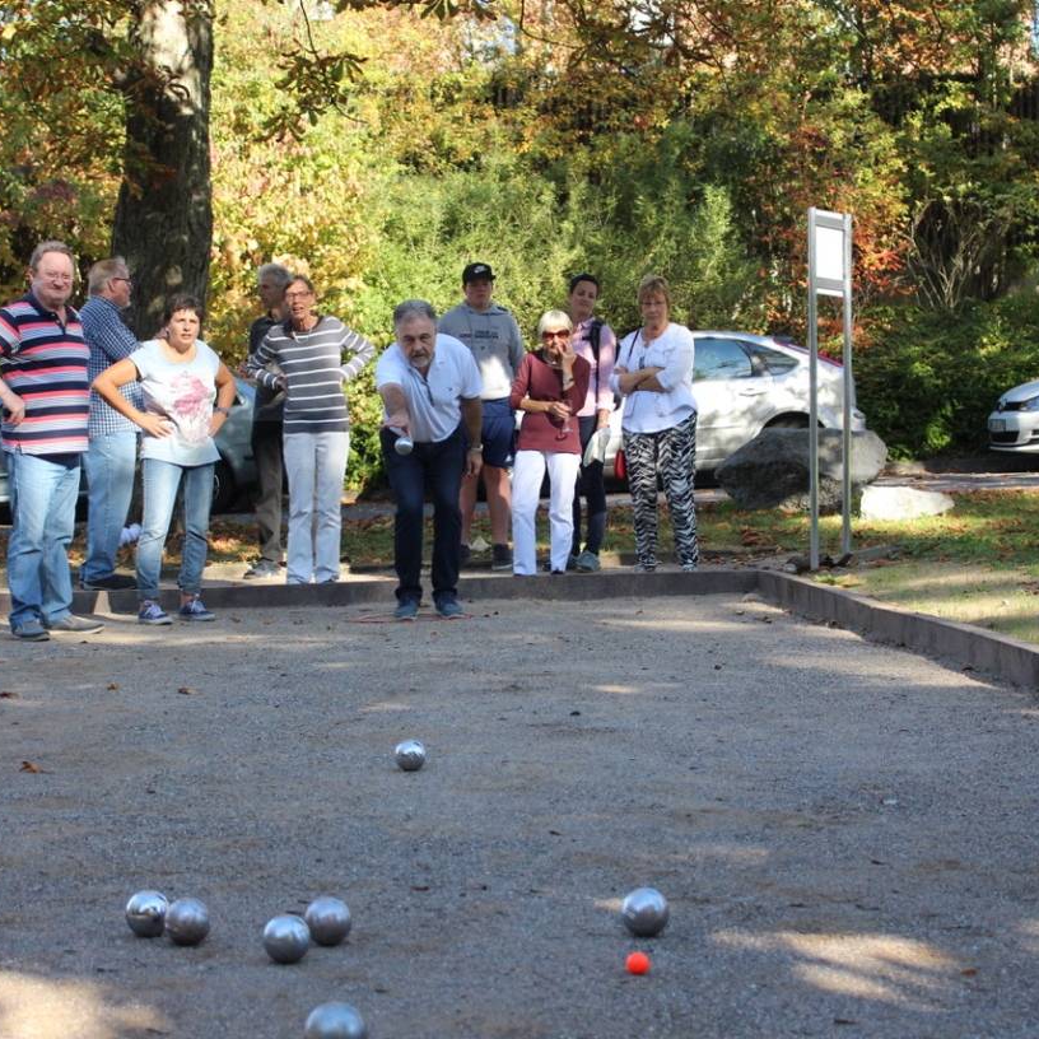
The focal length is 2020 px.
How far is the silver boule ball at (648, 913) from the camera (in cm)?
467.6
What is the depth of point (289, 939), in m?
4.48
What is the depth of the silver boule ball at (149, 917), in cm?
471.1
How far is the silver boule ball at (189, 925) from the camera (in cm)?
464.5
